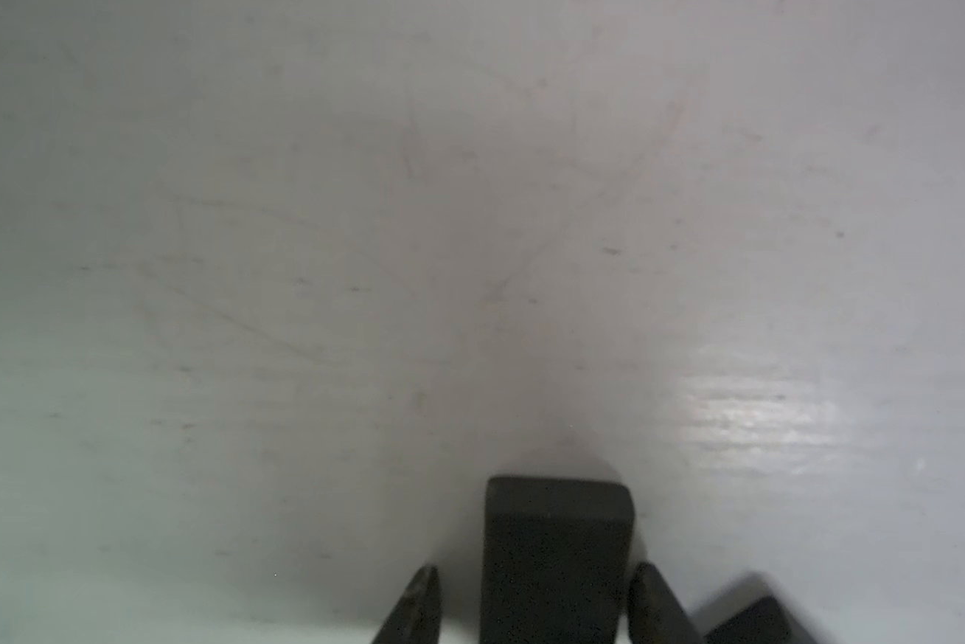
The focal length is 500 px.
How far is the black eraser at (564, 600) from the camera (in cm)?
8.5
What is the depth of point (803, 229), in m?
0.073
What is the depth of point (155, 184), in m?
0.075
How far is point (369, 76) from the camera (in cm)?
7.0
